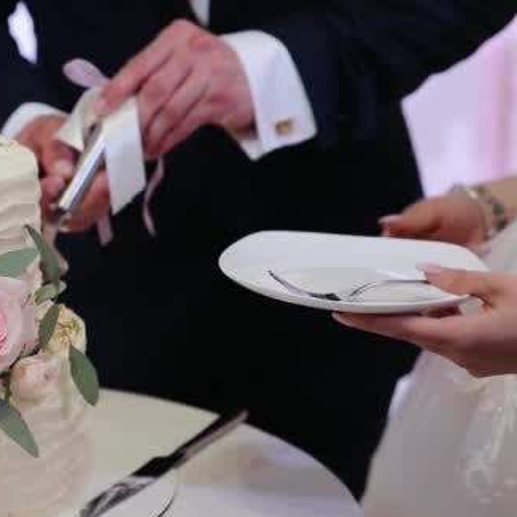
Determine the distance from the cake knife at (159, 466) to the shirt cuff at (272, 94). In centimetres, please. 36 cm
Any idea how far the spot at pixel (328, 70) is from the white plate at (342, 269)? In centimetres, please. 28 cm
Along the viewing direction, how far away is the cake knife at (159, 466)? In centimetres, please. 148 cm
